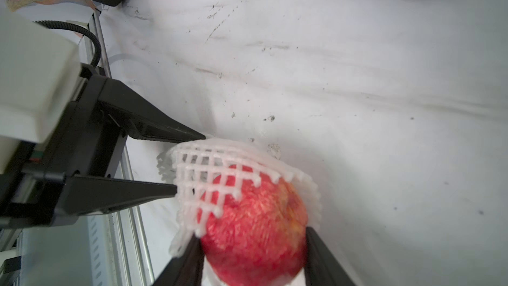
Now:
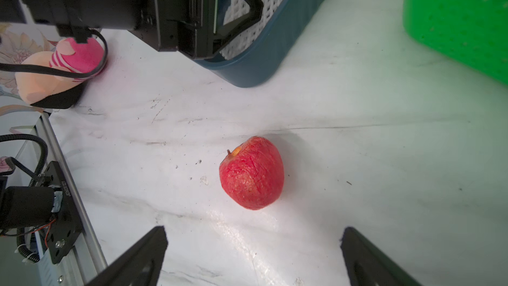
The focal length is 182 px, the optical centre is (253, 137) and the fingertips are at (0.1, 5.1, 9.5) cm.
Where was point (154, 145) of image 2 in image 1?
[206, 74]
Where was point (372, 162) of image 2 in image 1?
out of view
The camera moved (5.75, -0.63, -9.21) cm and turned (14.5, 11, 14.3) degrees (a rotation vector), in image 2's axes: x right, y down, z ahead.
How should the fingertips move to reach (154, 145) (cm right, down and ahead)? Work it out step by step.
Same point in image 1: (206, 74)
Lens distortion: small
Without the rotation = (206, 74) rotated by (-14.5, -11, -14.3) degrees = (160, 137)
Shift in y = 137 - 145 = -8 px, too small to triangulate
Estimated depth ≈ 28.0 cm
Right of the camera = (x - centre x) * depth / focal length = (154 - 253) * 28.0 / 182 = -15.2 cm
Down from the camera = (y - centre y) * depth / focal length = (145 - 137) * 28.0 / 182 = 1.2 cm
Offset = (right, down, depth) - fingertips = (-15.2, 1.2, 28.0) - (0.1, 5.1, 9.5) = (-15.3, -3.9, 18.5) cm
Is that point where the fingertips would close? no
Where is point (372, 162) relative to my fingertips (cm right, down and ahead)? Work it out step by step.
Same point in image 1: out of view, so can't triangulate
Estimated depth ≈ 15.9 cm
Right of the camera ≈ 10.5 cm
Down from the camera ≈ 2.0 cm
Offset = (right, down, depth) - fingertips = (10.5, 2.0, 15.9) - (0.1, 5.1, 9.5) = (10.4, -3.1, 6.4) cm
Is that point where the fingertips would close? no
